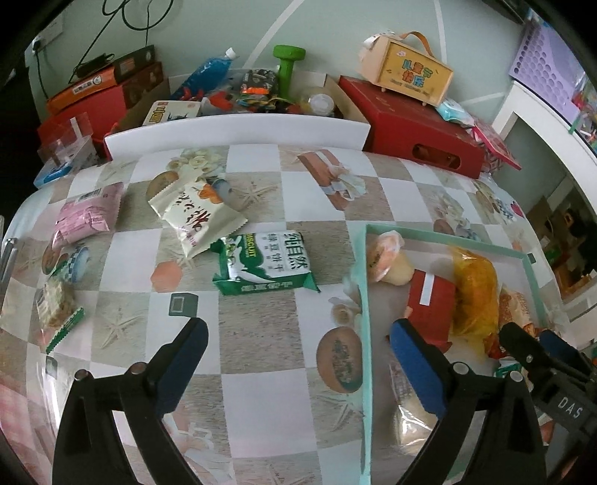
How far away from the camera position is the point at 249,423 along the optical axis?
0.421ft

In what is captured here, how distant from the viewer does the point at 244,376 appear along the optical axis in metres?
0.15

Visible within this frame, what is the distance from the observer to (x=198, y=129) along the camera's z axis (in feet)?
0.84

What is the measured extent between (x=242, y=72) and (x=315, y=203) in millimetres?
442

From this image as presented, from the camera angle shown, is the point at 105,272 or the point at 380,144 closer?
the point at 105,272

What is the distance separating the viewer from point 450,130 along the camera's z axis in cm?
37.3

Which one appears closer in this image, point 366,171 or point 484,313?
point 484,313

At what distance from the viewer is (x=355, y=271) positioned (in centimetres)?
20.5

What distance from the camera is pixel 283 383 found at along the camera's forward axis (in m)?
0.15

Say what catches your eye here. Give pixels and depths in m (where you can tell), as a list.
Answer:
- green biscuit pack (265, 263): 0.168 m
- pink pack (90, 216)
- clear pack (56, 306)
- green dumbbell (289, 65): 0.384 m
- white pack (198, 216): 0.185 m
- red box (418, 127): 0.341 m

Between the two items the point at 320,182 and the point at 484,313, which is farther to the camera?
the point at 320,182

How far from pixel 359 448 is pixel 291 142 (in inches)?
14.06

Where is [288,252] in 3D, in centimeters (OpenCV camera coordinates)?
(-0.7, -0.4, 17.6)

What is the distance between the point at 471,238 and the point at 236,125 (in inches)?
14.09

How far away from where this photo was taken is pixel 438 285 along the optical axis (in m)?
0.17

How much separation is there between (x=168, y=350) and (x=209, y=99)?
0.47 meters

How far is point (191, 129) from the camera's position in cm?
25.3

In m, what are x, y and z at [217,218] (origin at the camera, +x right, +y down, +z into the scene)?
(-0.069, -0.034, 0.190)
